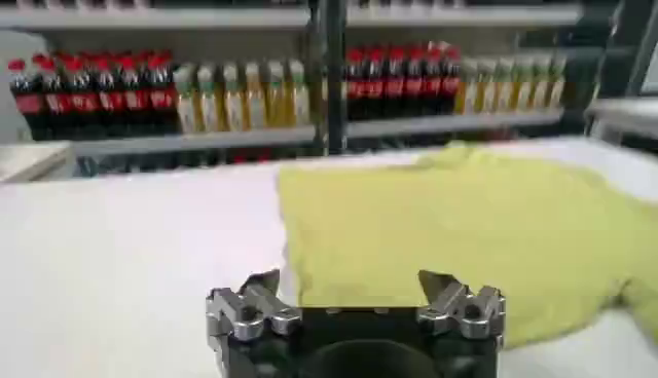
Relative to the camera, the shirt seen at (463,226) sits at a depth of 430 millimeters.
Measured in 3D, the distance from the shirt seen at (463,226) to the spot at (509,183) is 186 millimeters.
The spot at (182,22) sits 973 millimeters from the camera.
The range from the camera to the spot at (446,79) is 1206 millimeters.
Comparing how far the spot at (527,206) and the spot at (125,292) are from the camera, the nearer is the spot at (125,292).
